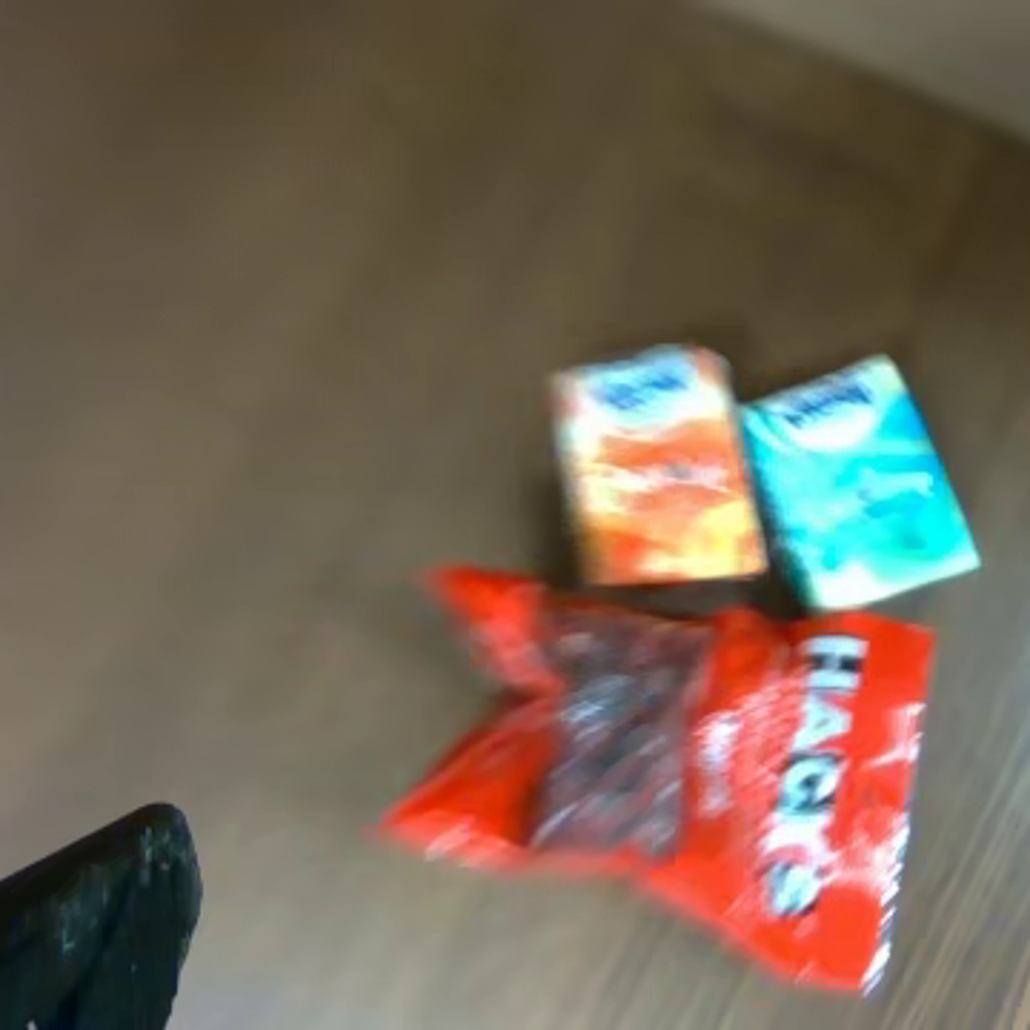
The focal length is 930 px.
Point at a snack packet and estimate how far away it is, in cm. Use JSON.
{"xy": [693, 756], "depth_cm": 25.6}
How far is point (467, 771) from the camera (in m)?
0.24
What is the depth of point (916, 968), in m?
0.29
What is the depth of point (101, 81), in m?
0.33
